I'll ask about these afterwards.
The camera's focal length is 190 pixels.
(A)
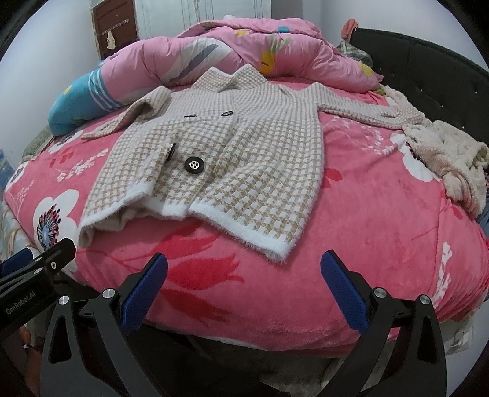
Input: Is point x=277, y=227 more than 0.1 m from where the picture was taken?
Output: Yes.
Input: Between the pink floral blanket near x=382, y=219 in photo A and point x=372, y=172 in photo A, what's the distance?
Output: The segment joining the pink floral blanket near x=382, y=219 in photo A and point x=372, y=172 in photo A has a length of 0.104 m.
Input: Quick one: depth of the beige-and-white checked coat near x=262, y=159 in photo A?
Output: The depth of the beige-and-white checked coat near x=262, y=159 in photo A is 0.270 m.
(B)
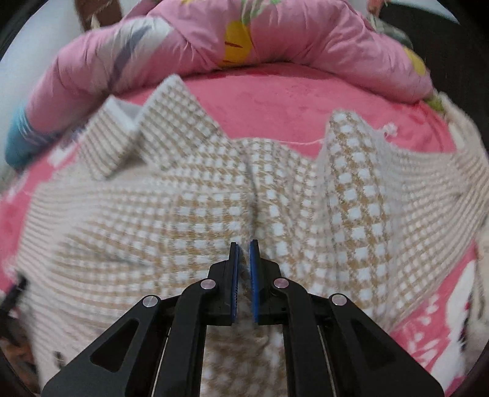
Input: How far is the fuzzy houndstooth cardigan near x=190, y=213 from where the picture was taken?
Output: Measured from the camera, the fuzzy houndstooth cardigan near x=190, y=213 is 0.130 m away.
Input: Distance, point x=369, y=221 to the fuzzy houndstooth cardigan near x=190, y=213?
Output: The distance of point x=369, y=221 from the fuzzy houndstooth cardigan near x=190, y=213 is about 0.113 m.
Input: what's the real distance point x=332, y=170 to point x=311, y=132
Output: In the real scene, point x=332, y=170 and point x=311, y=132 are separated by 0.122 m, point to point.
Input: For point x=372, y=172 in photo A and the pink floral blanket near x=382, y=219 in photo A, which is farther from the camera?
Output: Depth comparison of point x=372, y=172 in photo A and the pink floral blanket near x=382, y=219 in photo A: the farther is point x=372, y=172 in photo A.
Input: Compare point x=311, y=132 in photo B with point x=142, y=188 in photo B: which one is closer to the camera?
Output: Weighing point x=311, y=132 in photo B against point x=142, y=188 in photo B for camera distance, the nearer is point x=142, y=188 in photo B.
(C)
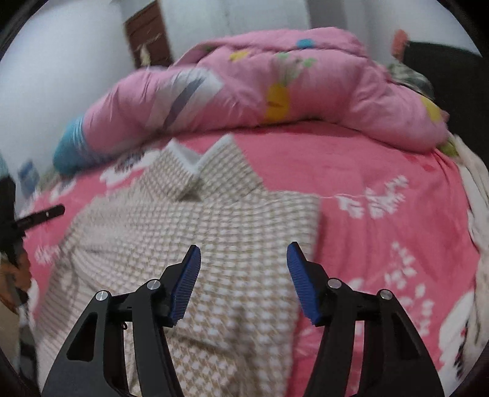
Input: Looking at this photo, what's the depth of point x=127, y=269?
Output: From the viewpoint of this photo, point x=127, y=269 is 0.192 m away.
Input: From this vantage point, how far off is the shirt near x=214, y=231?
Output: Relative to the camera, the shirt near x=214, y=231 sits at a depth of 0.226 m.
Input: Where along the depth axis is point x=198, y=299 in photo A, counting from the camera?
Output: Point x=198, y=299 in photo A appears at a camera distance of 0.174 m.
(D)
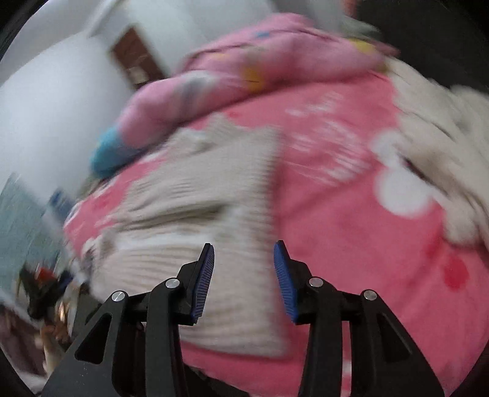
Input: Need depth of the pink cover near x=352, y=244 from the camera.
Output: The depth of the pink cover near x=352, y=244 is 0.189 m.
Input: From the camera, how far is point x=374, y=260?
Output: From the viewpoint of this photo, point x=374, y=260 is 0.161 m away.
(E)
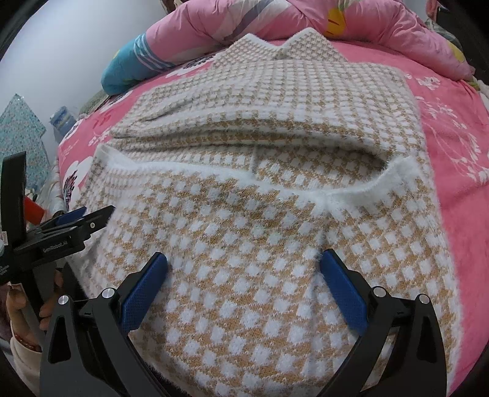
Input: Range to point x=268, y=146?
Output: The z-distance from the camera to point x=268, y=146 is 0.156 m.
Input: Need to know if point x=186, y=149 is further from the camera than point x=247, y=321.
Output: Yes.
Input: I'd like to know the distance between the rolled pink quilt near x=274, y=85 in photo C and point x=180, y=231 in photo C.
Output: Measured in 3D, the distance from the rolled pink quilt near x=274, y=85 in photo C to point x=180, y=231 in photo C is 0.392 m.
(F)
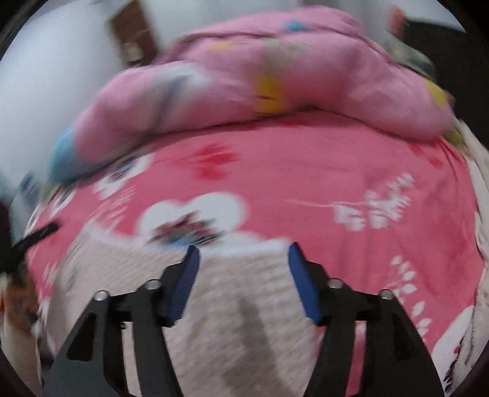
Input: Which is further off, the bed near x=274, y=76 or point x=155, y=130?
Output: In this photo, of the bed near x=274, y=76 and point x=155, y=130, the more distant one is point x=155, y=130.
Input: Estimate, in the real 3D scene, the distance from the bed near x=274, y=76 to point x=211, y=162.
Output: The straight-line distance between the bed near x=274, y=76 and point x=211, y=162 is 0.262 m.
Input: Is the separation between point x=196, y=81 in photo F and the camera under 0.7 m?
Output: Yes.
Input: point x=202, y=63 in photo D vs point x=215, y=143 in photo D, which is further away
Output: From the camera's viewpoint, the farther of point x=202, y=63 in photo D and point x=215, y=143 in photo D is point x=202, y=63 in photo D.
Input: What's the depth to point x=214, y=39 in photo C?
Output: From the lens, point x=214, y=39 in photo C is about 0.493 m away.
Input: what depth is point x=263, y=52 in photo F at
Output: In camera coordinates, point x=263, y=52 in photo F has a depth of 0.358 m.
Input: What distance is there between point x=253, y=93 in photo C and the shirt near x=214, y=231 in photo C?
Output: Going straight from point x=253, y=93 in photo C to the shirt near x=214, y=231 in photo C covers 0.367 m.
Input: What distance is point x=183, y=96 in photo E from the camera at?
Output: The image puts point x=183, y=96 in photo E at a depth of 0.221 m.
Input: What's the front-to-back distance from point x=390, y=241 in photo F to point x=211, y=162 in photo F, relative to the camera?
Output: Measured from the camera, point x=211, y=162 in photo F sits behind point x=390, y=241 in photo F by 0.217 m.
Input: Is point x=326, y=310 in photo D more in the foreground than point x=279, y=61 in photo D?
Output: Yes.
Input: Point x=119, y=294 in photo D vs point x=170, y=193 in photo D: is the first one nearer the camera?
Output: Yes.
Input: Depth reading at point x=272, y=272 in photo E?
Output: The range from the camera to point x=272, y=272 in photo E is 0.099 m.
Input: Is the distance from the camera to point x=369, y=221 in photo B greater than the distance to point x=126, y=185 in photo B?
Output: No.
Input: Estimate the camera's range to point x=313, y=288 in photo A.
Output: The distance from the camera to point x=313, y=288 in photo A comes out to 0.167 m.
